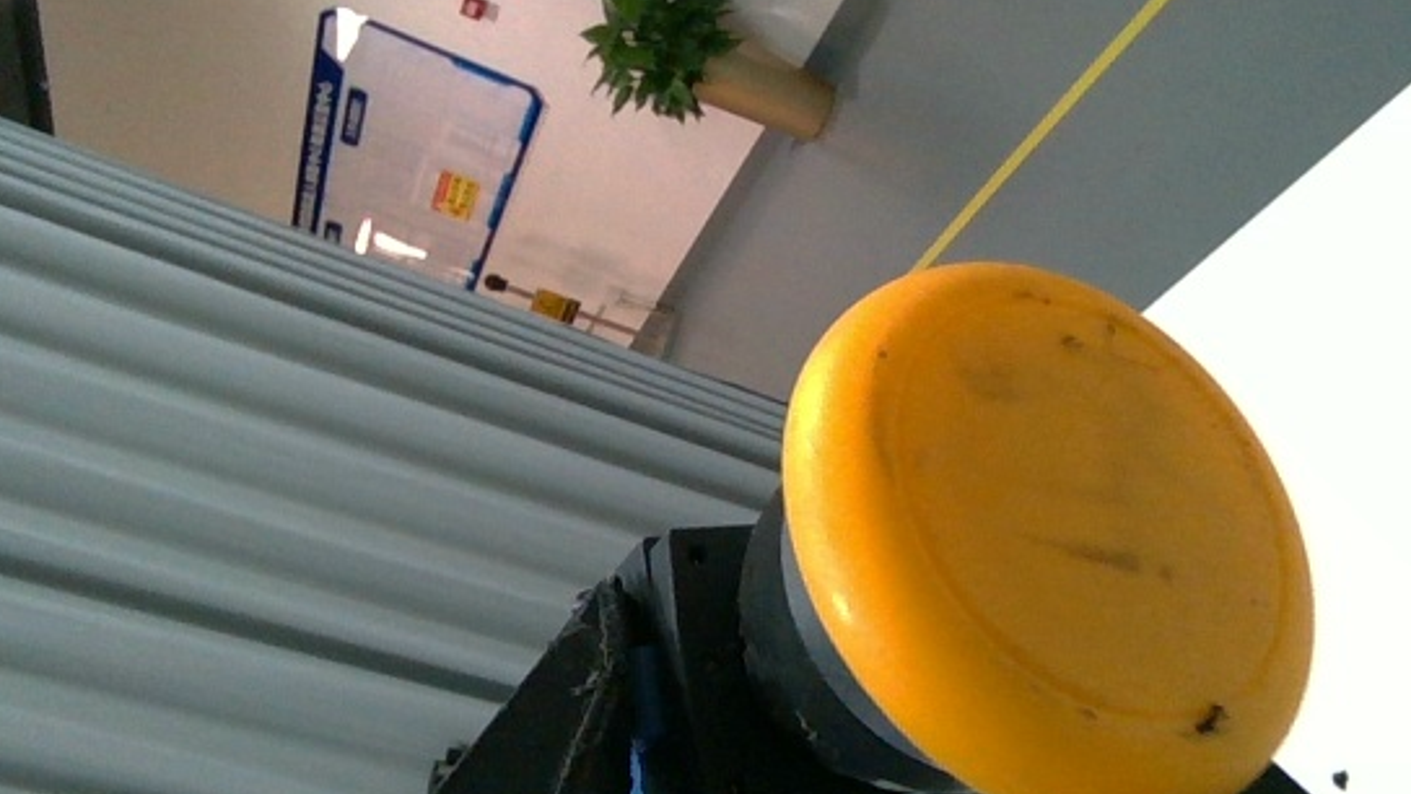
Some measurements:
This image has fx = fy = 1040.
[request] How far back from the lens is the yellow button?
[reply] 6.2 cm, roughly.
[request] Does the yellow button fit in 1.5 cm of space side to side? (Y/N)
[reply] N.
